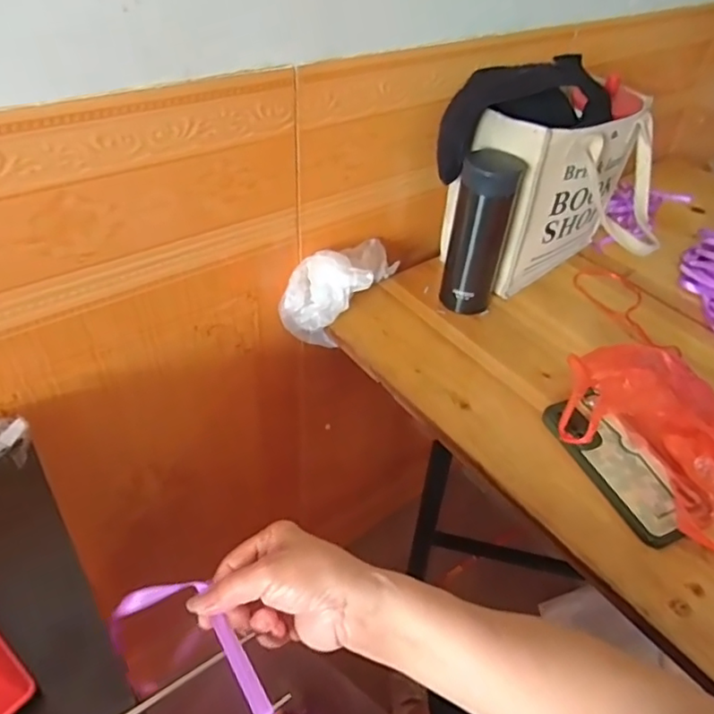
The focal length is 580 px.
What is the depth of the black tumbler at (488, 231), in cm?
68.2
